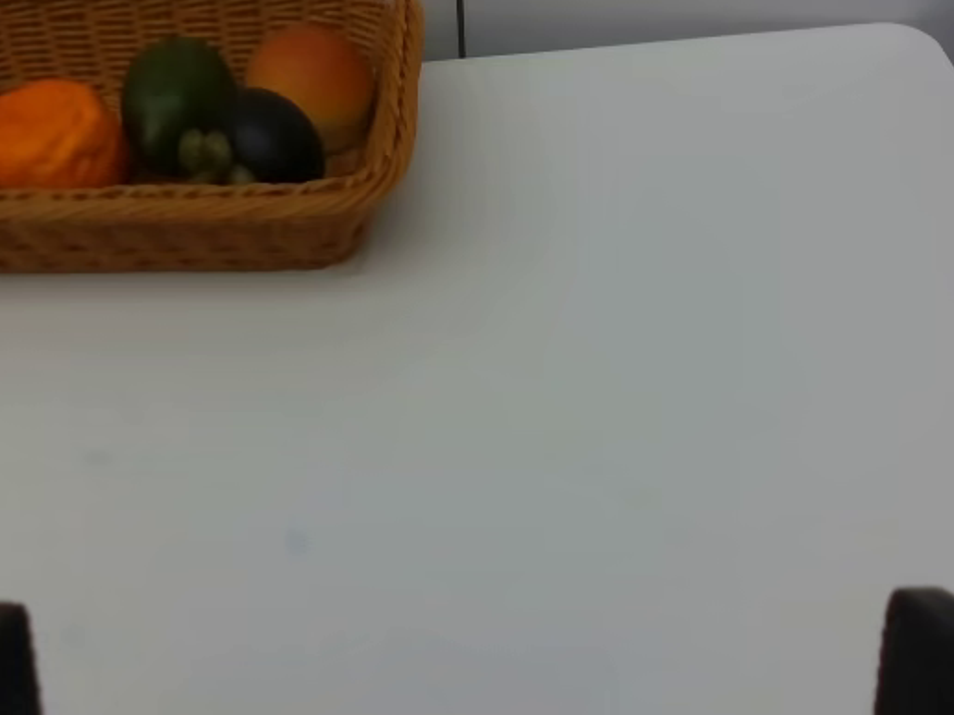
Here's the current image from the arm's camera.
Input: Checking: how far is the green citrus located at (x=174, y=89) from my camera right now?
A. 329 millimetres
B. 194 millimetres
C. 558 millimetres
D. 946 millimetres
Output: C
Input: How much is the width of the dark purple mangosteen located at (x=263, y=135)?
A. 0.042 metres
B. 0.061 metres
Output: A
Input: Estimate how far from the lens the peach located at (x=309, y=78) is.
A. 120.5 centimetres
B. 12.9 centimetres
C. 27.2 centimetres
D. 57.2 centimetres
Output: D
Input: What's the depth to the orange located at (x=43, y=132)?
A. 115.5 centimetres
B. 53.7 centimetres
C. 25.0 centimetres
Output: B
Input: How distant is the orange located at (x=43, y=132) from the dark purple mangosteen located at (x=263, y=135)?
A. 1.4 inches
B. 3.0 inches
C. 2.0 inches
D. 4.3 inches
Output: D
